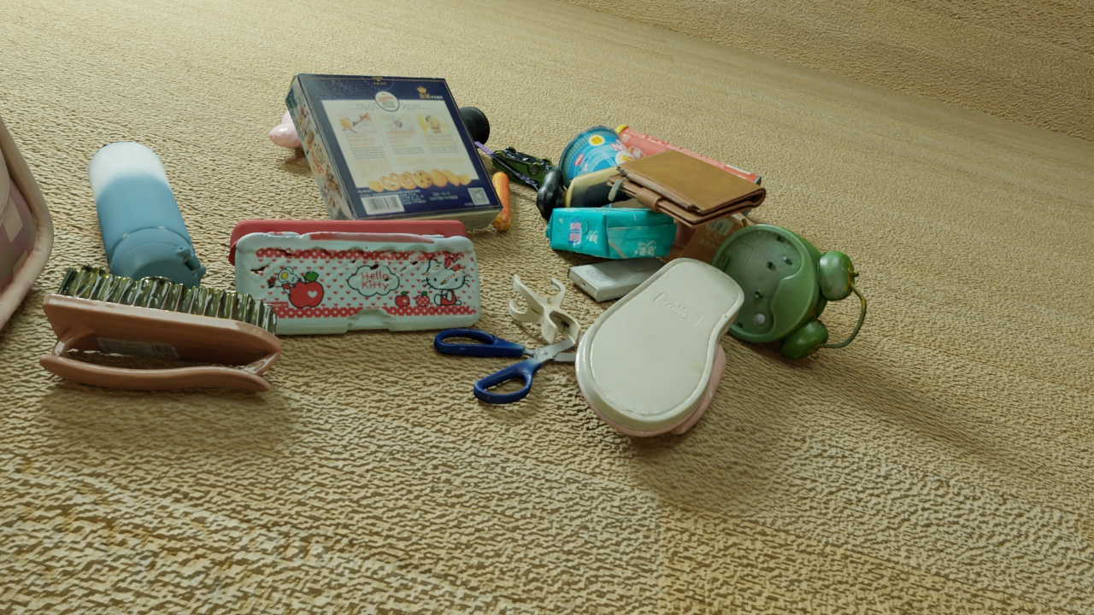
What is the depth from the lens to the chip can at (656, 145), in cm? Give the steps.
Opposite edges: (615, 130), (760, 184)
Real span across the view ≈ 21.9 cm
Apparent span = √((760 − 615)² + (184 − 130)²) = 155 px
Focal length ≈ 780 px
Distance from the camera = focal length × real span / apparent span = 780 × 21.9 / 155 = 110.2 cm
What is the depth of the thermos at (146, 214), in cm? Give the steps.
Opposite edges: (127, 141), (187, 286)
Real span across the view ≈ 13.0 cm
Apparent span = √((187 − 127)² + (286 − 141)²) = 157 px
Distance from the camera = focal length × real span / apparent span = 780 × 13.0 / 157 = 64.6 cm
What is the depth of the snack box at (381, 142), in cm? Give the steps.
Opposite edges: (296, 75), (501, 210)
Real span across the view ≈ 25.9 cm
Apparent span = √((501 − 296)² + (210 − 75)²) = 245 px
Distance from the camera = focal length × real span / apparent span = 780 × 25.9 / 245 = 82.5 cm
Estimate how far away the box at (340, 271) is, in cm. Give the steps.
Opposite edges: (234, 279), (479, 279)
Real span across the view ≈ 21.1 cm
Apparent span = 479 − 234 = 245 px
Distance from the camera = focal length × real span / apparent span = 780 × 21.1 / 245 = 67.2 cm
